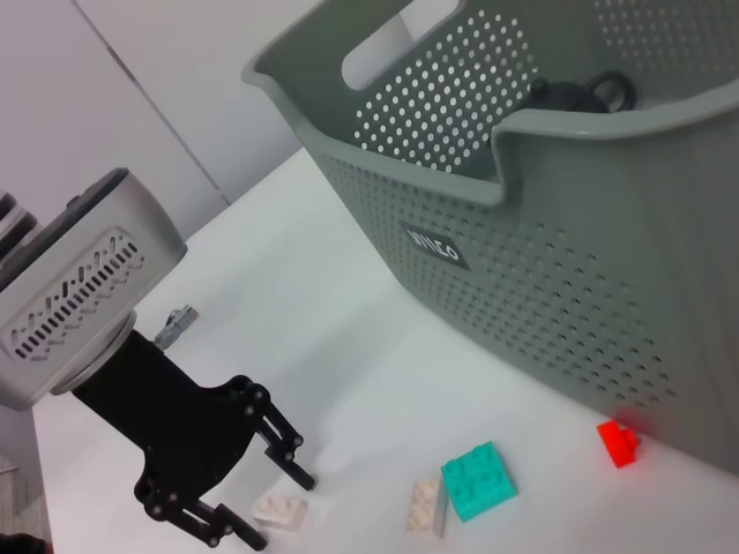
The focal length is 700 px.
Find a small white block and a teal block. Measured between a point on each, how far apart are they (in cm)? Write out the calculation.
Small white block: at (281, 513), depth ≈ 42.6 cm
Teal block: at (478, 484), depth ≈ 35.9 cm
Offset in the image plane ≈ 11.6 cm
Depth offset = 42.6 - 35.9 = 6.7 cm
Total distance = √(offset in the image plane² + depth offset²) = √(11.6² + 6.7²) = 13.4 cm
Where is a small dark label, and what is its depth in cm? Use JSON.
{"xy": [437, 245], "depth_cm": 35.5}
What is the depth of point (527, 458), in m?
0.367
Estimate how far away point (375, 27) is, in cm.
49.3
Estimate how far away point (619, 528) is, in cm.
31.6
